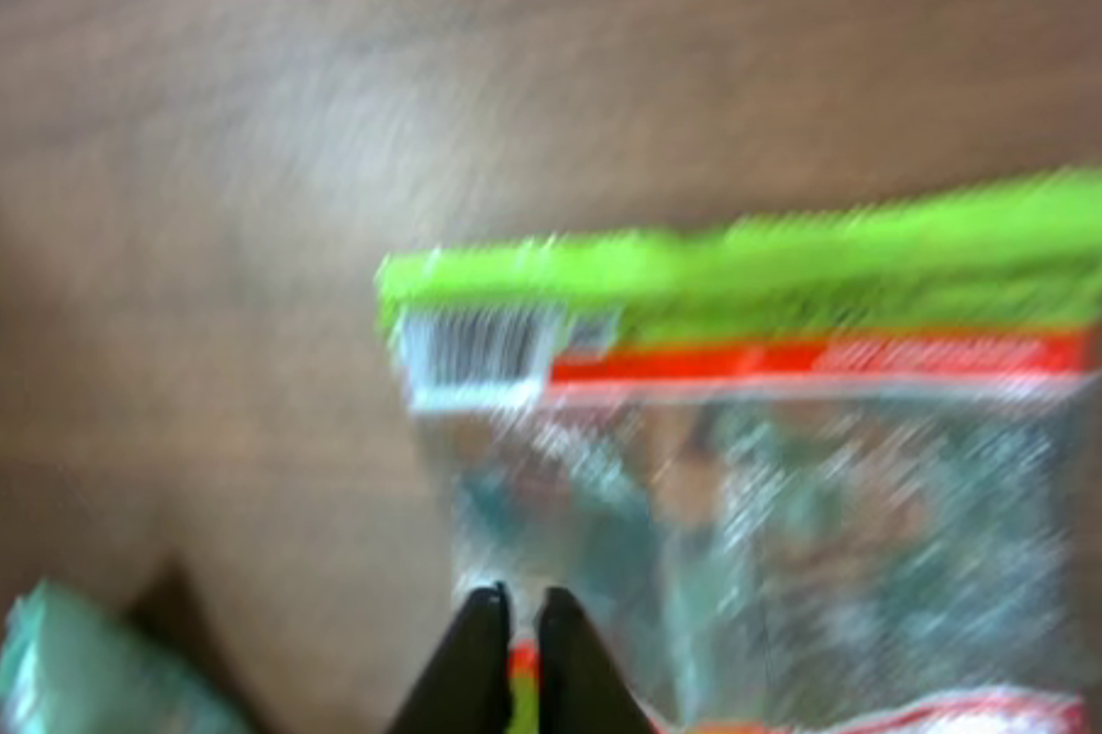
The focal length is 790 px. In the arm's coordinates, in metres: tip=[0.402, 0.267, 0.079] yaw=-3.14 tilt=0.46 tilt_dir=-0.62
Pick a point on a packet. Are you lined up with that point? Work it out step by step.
Packet: pixel (749, 413)
Where the gripper would land: (669, 433)
Error right in the image: about 0.017 m
Error up in the image: about 0.007 m
Image right, in the arm's axes = (cos(yaw), sin(yaw)) = (cos(-3.14), sin(-3.14)) = (-1.000, -0.002)
Image up, in the arm's axes = (-sin(yaw), cos(yaw)) = (0.002, -1.000)
Move = error right * image right + error up * image up = 0.017 * (-1.000, -0.002) + 0.007 * (0.002, -1.000) = (-0.017, -0.007) m
Target = tip + move = (0.402, 0.267) + (-0.017, -0.007) = (0.385, 0.260) m
Length of the move = sqrt((-0.017)^2 + (-0.007)^2) = 0.018 m
Lined up (within 0.02 m)? 0.018 < 0.02, so yes
